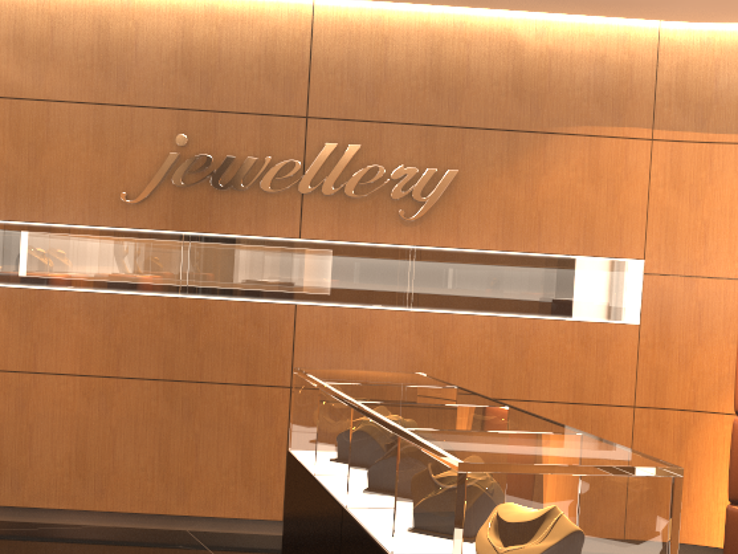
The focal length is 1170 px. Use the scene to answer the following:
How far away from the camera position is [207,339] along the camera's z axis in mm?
7218

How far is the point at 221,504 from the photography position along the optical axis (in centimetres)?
723

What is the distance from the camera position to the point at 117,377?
7.20 m

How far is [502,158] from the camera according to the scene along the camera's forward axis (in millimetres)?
7284

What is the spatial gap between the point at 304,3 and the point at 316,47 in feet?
0.90

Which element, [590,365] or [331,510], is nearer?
[331,510]

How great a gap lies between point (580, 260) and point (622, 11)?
1514mm

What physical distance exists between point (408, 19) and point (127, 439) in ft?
10.2

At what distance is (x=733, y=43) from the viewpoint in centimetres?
726

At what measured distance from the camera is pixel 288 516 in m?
5.16

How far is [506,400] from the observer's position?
23.9ft

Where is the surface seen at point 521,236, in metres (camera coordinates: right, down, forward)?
(0.94, -0.25, 7.29)

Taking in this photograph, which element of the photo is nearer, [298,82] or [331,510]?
[331,510]

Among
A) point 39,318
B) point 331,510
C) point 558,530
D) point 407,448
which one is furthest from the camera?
point 39,318

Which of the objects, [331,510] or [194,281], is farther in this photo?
[194,281]

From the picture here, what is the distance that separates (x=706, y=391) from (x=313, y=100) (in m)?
3.02

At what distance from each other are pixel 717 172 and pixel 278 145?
8.89 ft

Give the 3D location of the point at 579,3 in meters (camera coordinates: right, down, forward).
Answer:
(1.23, -1.59, 6.90)

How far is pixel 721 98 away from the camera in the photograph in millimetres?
7280

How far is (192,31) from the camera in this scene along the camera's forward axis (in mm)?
7205

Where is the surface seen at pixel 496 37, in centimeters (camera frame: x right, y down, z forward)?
(78, -147, 728)

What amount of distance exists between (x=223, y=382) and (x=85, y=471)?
1007mm

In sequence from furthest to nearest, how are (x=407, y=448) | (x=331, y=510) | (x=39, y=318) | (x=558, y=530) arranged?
(x=39, y=318)
(x=331, y=510)
(x=407, y=448)
(x=558, y=530)
